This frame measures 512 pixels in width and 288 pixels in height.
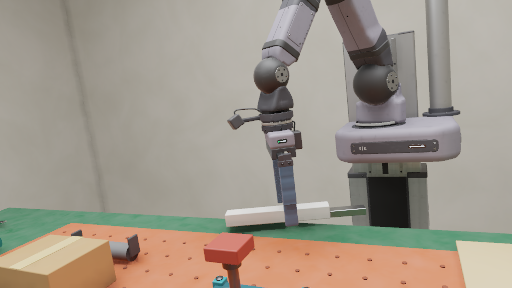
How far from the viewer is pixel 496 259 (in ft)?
1.82

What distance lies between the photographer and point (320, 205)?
80.2cm

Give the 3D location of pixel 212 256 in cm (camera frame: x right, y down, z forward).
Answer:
(-5.1, 13.2, 41.5)

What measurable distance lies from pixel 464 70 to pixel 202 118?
1520 millimetres

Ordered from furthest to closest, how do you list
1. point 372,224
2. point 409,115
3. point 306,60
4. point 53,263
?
point 306,60 → point 372,224 → point 409,115 → point 53,263

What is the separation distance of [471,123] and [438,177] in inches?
12.30

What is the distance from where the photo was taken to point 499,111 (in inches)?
65.64

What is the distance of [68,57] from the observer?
8.768 ft

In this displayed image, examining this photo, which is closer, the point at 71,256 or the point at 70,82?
the point at 71,256

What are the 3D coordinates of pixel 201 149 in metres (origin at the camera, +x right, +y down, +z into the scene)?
(-0.371, 0.037, 2.405)

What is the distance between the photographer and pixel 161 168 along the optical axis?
101.64 inches

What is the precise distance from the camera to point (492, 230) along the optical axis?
177.6 centimetres

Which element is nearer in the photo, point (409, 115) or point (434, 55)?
point (434, 55)

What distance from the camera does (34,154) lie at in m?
2.40

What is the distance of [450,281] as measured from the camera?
0.52 m

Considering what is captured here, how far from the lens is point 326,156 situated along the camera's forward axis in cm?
205.5

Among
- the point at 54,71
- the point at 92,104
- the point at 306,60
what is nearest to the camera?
the point at 306,60

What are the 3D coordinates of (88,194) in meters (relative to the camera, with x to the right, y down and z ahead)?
(-1.318, 0.397, 2.778)

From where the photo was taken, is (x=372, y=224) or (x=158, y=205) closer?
(x=372, y=224)

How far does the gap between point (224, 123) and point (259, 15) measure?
696 millimetres

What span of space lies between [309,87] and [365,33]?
4.012 ft

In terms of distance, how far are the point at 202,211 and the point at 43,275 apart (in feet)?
6.53

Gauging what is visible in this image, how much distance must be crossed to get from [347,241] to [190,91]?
1838 millimetres
